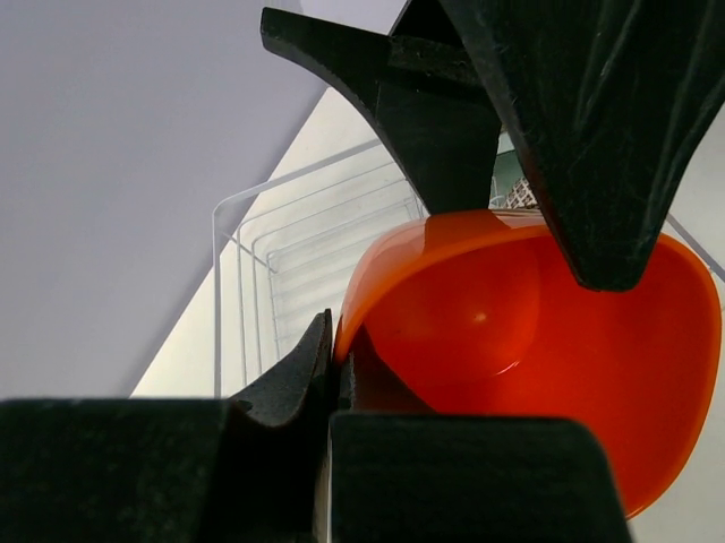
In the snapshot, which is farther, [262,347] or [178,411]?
[262,347]

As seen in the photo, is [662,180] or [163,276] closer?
[662,180]

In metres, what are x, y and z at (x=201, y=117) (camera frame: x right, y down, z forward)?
(-0.215, -0.212, 0.592)

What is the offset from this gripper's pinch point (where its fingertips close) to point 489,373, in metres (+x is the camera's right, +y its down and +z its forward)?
(0.064, 0.027, 0.050)

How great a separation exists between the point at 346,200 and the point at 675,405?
523mm

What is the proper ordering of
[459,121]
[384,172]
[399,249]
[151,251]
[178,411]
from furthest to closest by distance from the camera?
[384,172] > [151,251] > [459,121] > [399,249] > [178,411]

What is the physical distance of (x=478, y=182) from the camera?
7.19 inches

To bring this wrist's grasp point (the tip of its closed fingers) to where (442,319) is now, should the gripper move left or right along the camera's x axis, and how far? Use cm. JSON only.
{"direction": "right", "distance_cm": 4.1}

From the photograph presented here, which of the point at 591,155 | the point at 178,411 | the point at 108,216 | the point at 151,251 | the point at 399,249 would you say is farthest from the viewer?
the point at 151,251

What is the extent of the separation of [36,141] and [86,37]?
122 mm

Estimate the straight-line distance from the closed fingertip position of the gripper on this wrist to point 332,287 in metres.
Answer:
0.401

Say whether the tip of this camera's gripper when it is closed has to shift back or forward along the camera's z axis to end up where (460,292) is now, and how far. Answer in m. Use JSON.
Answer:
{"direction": "forward", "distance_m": 0.040}

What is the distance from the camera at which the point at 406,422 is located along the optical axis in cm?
3.2

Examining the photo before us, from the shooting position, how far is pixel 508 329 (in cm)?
19.6

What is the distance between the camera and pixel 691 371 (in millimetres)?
133

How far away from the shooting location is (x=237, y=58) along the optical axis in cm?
63.0

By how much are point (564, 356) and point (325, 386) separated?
130 mm

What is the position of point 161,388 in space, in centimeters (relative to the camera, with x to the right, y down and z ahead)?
(-24.8, 14.2, 54.8)

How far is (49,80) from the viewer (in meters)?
0.430

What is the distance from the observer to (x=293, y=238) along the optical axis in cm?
61.8

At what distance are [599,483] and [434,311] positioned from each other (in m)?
0.161

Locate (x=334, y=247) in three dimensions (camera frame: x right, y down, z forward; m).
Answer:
(-0.034, -0.036, 0.585)

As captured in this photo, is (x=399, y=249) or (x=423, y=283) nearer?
(x=399, y=249)

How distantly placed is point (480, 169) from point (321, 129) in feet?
1.992

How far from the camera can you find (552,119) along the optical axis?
0.085 m

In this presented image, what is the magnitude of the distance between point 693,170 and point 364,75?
482 mm

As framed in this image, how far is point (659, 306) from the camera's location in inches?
5.47
